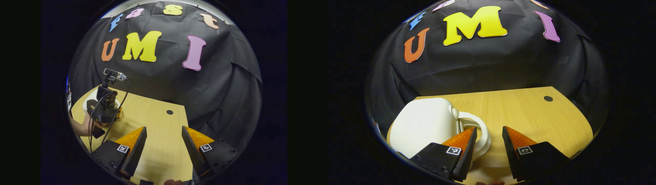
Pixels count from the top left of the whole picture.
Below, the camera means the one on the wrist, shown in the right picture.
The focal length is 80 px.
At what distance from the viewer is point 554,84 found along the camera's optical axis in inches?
17.04

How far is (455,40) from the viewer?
29.4 cm

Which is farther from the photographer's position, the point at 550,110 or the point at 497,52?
the point at 497,52

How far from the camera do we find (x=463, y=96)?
0.438 meters

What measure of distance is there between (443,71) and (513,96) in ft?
1.318

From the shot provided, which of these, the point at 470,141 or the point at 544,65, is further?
the point at 544,65

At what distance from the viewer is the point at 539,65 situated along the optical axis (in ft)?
1.215

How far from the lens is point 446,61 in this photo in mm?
347

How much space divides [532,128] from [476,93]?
1.155ft

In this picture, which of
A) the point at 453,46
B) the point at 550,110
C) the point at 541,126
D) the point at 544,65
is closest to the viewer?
the point at 541,126

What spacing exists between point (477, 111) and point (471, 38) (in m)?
0.386

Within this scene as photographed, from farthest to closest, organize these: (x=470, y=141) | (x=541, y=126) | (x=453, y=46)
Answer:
(x=453, y=46), (x=541, y=126), (x=470, y=141)

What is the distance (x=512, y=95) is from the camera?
1.338 feet

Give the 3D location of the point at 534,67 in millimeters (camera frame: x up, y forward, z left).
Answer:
(161, 376, -233)

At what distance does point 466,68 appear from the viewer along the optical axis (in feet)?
1.236

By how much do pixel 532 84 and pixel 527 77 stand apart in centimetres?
6.0

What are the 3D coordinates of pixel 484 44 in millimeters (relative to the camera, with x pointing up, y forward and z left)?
(259, 315, 36)

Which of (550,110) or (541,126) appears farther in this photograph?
(550,110)

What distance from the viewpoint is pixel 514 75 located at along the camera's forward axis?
15.92 inches

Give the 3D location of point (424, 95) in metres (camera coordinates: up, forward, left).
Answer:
(-0.013, 0.456, 0.507)

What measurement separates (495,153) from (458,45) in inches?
19.76

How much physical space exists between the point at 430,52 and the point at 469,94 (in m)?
0.382

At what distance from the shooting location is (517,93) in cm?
41.5
